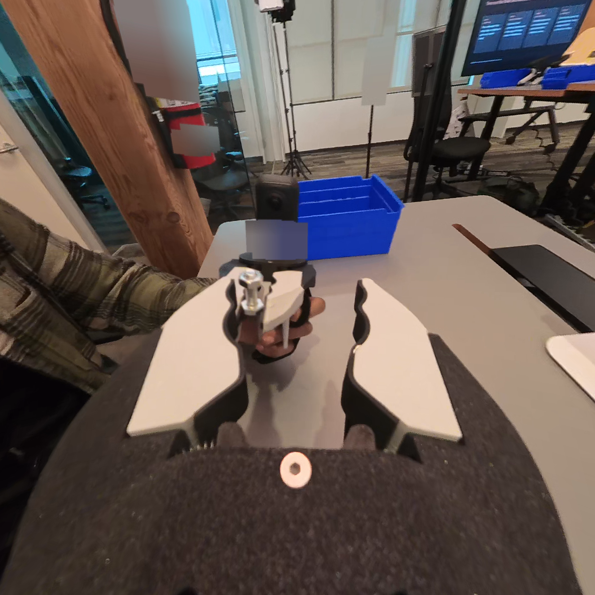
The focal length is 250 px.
Query: How far from the camera would you say the blue bin at pixel (347,231) is? Answer in centimetres. Number only.
Result: 47.9
Query: Need the farther of point (215,175) and the wooden post at pixel (112,161) from the camera.
Result: point (215,175)
Query: How much further away from here is point (319,370) than the bolt at pixel (253,298)? Answer in centimetres. Number only.
Result: 16.3
Query: Quick one: the grey table at pixel (450,306) or point (211,67), which is farther out from the camera?
Result: point (211,67)
